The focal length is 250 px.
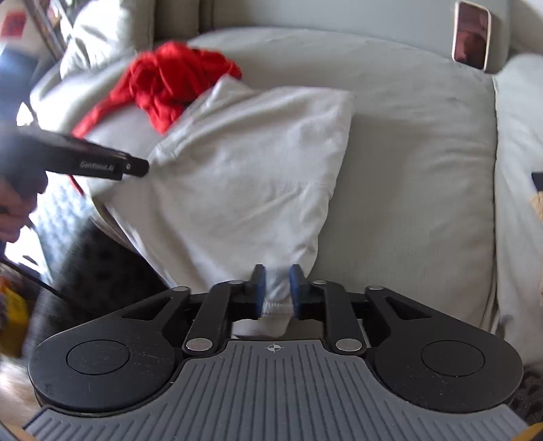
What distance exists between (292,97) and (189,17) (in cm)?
72.1

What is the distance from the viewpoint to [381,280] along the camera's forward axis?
0.18m

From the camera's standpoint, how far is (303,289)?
98mm

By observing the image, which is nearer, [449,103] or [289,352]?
[289,352]

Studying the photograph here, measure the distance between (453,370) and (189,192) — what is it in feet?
0.68

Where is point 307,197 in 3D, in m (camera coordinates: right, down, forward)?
(0.022, -0.014, 0.182)

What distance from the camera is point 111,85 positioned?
1.899 ft

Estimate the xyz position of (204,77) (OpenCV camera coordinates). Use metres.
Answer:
(-0.113, -0.217, 0.343)

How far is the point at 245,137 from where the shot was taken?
253 millimetres

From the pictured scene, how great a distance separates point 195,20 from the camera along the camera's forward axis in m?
0.65

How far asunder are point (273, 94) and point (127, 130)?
0.848ft

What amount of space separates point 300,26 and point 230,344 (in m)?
0.72

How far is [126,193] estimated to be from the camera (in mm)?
213

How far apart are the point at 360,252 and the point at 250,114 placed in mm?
184

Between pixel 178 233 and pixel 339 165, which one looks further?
pixel 339 165

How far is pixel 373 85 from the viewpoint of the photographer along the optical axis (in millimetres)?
334

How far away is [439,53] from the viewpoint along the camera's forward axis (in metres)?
0.39

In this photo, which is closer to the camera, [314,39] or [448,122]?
[448,122]

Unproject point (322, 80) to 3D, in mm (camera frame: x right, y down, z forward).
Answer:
(71, -215, 357)

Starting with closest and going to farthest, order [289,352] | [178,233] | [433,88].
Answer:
[289,352], [178,233], [433,88]

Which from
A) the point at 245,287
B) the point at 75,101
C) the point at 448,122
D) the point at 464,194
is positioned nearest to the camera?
the point at 245,287

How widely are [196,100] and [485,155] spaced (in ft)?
1.28

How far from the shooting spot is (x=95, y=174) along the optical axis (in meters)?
0.15
